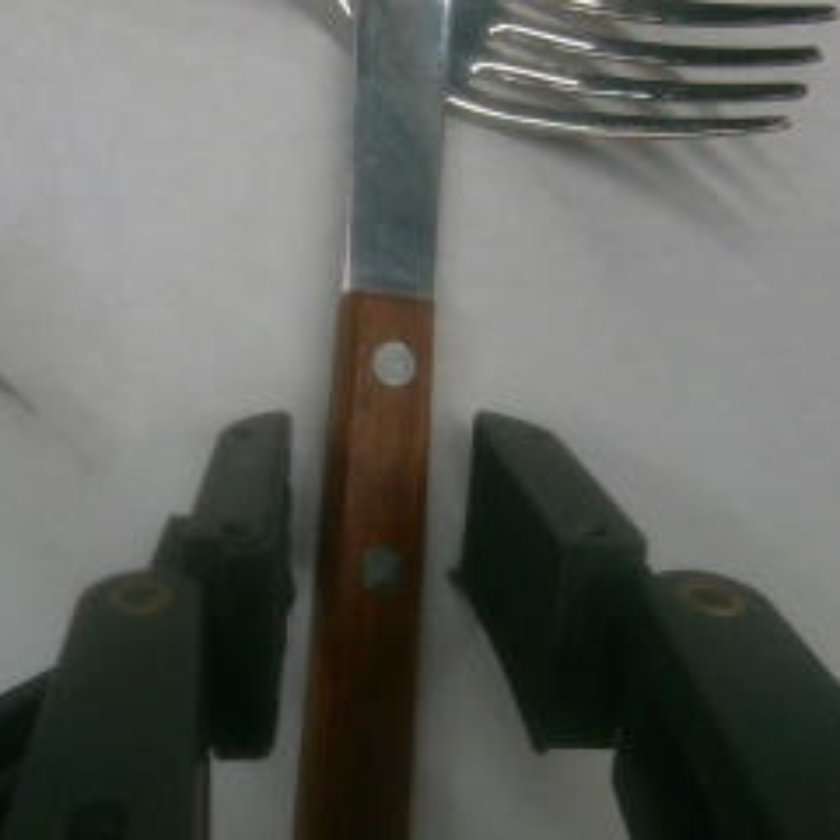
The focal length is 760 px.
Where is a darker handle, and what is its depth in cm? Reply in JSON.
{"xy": [369, 551], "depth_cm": 8.7}
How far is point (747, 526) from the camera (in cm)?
11.1
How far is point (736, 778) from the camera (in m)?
0.050
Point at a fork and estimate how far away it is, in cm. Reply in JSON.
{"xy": [526, 43], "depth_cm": 11.5}
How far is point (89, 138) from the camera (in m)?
0.117
